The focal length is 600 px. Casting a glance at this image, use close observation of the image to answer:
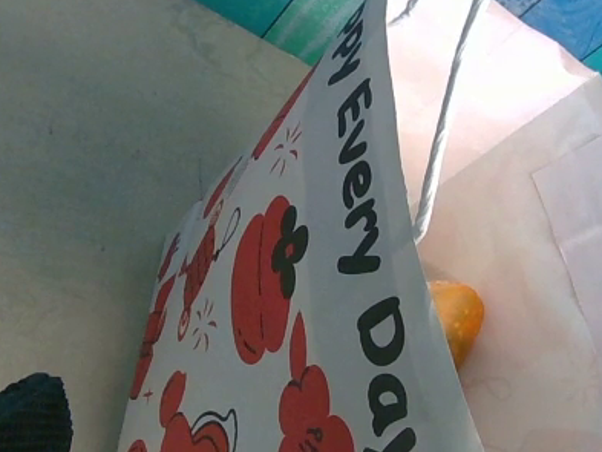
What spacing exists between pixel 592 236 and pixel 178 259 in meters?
0.207

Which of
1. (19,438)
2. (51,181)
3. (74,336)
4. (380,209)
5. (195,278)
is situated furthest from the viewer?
(51,181)

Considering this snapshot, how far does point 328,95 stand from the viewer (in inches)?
7.72

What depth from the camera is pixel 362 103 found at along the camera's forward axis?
17.4 centimetres

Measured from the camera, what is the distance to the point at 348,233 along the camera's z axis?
16.4cm

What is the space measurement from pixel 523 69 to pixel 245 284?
0.161 meters

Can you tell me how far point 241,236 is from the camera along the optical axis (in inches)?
9.03

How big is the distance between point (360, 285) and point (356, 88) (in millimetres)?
64

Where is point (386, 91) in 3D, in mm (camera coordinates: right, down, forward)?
(24, -38, 165)

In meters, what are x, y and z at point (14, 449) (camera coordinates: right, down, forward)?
(-0.039, 0.030, 0.084)

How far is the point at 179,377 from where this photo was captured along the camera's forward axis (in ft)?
0.819

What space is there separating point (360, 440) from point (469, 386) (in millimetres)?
157

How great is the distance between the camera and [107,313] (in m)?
0.364

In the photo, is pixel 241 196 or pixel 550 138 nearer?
pixel 241 196

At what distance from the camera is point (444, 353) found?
12.7 cm

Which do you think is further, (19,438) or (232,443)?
(232,443)

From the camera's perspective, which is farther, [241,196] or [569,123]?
[569,123]

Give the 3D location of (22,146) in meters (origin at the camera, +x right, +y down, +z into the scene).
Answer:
(-0.174, -0.050, 0.380)

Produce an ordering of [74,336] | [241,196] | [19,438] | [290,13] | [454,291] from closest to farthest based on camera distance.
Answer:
[19,438] < [241,196] < [454,291] < [74,336] < [290,13]

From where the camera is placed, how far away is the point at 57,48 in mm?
428

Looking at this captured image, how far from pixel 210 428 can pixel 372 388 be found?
0.093 meters

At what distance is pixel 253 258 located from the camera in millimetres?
215

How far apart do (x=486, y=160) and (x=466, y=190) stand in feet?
0.061
